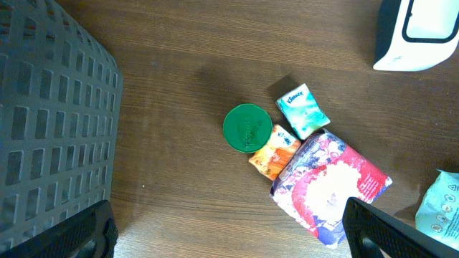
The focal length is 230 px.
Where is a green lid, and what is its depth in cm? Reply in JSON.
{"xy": [247, 124], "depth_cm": 31.0}
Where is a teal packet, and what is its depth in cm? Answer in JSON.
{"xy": [298, 107], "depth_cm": 36.0}
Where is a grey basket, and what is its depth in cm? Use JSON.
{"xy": [61, 77], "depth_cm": 23.8}
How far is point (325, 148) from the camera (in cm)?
33.1
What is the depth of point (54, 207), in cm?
25.1
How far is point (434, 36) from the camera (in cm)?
32.0
